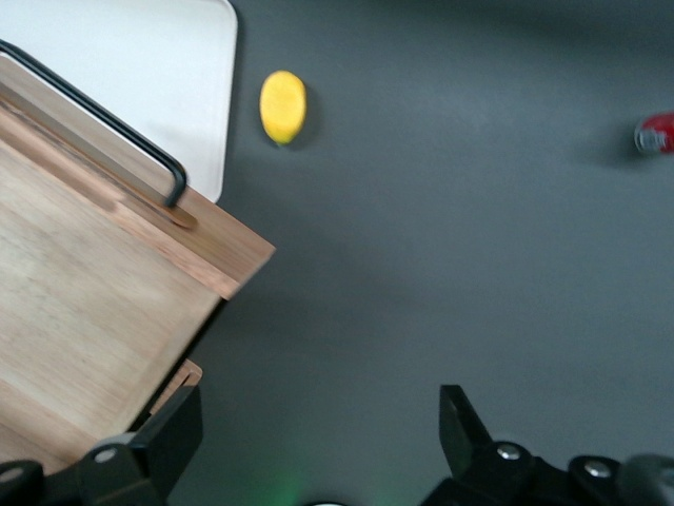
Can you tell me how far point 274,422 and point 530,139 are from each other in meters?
0.552

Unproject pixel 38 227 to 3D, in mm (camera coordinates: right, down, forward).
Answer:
(-263, -23, 348)

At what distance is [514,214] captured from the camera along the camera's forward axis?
21.73 inches

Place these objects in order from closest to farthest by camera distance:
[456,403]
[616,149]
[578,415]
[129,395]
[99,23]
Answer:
[456,403] → [129,395] → [99,23] → [616,149] → [578,415]

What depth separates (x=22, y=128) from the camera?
25.3cm

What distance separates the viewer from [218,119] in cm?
52.4

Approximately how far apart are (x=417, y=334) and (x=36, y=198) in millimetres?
479

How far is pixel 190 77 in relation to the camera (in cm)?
51.2

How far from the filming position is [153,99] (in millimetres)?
519

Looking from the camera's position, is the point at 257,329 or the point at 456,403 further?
the point at 257,329

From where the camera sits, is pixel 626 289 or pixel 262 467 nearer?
pixel 626 289

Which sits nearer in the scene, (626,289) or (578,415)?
(626,289)

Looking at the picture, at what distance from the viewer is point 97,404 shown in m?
0.380

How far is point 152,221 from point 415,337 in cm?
43.3

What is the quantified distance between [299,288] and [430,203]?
216mm

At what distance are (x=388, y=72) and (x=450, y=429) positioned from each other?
0.482m

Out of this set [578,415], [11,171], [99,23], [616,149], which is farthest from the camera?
[578,415]

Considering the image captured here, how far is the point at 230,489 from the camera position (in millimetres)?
662

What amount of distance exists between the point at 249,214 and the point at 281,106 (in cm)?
15.1

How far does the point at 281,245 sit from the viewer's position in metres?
0.564

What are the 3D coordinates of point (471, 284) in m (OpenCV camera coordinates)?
(0.183, 0.044, 0.575)

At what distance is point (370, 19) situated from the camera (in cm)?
49.7

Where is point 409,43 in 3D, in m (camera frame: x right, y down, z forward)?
(0.084, -0.262, 0.503)
